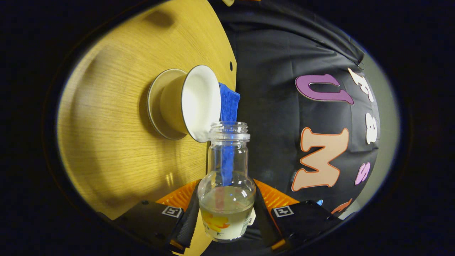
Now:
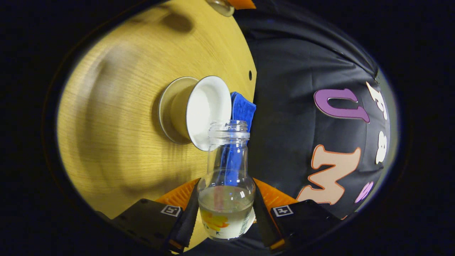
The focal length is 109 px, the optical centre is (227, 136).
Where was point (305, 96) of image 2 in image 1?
[287, 83]
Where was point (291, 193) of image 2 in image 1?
[286, 177]
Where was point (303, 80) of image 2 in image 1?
[283, 68]
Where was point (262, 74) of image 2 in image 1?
[242, 64]
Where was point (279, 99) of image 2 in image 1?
[261, 86]
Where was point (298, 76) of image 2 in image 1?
[278, 64]
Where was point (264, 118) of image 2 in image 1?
[247, 106]
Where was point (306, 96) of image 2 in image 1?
[287, 83]
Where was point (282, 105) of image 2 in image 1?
[263, 92]
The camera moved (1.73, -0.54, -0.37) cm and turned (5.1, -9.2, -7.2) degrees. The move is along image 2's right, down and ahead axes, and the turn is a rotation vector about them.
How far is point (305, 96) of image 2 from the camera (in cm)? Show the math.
Match in image 1: (287, 83)
Lens distortion: too large to triangulate
Depth by eye ≈ 44.2 cm
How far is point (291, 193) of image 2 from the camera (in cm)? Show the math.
Match in image 1: (286, 177)
Lens distortion: too large to triangulate
Depth by eye ≈ 37.5 cm
